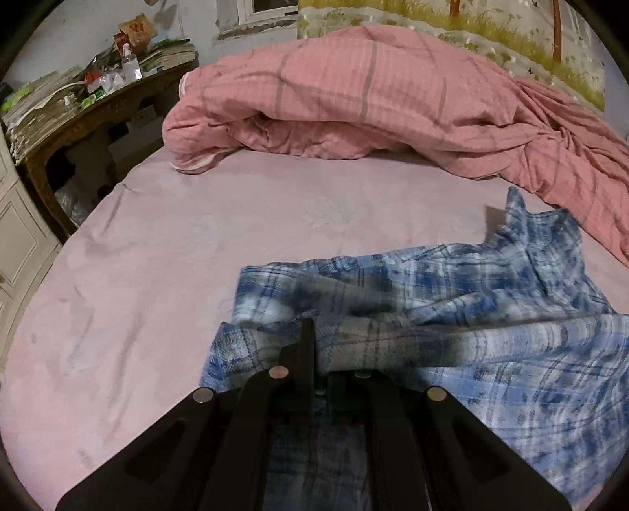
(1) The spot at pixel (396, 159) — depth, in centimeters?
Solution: I'd estimate 35.1 cm.
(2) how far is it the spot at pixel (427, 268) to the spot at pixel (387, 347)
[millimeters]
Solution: Close to 120 mm.
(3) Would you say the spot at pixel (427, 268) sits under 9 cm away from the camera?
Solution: no
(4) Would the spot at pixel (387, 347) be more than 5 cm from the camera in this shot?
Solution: yes
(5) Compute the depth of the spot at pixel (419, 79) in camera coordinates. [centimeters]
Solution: Looks like 23.9 cm.
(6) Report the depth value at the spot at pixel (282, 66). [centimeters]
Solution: It's roughly 23.4 cm from the lens.
